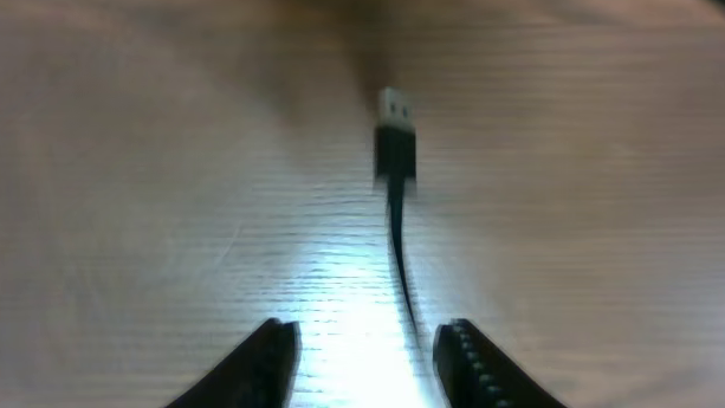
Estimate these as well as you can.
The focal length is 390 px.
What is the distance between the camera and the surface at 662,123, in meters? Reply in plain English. The surface at 662,123 lies at roughly 0.171 m from the camera.
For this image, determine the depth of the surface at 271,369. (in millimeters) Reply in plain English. The depth of the surface at 271,369 is 84 mm.
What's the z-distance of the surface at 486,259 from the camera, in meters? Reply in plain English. The range from the camera to the surface at 486,259 is 0.183 m.
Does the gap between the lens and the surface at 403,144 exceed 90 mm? yes
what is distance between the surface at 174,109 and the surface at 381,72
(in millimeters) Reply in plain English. The distance separating the surface at 174,109 and the surface at 381,72 is roughly 85 mm.
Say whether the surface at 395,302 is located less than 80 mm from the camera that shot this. no
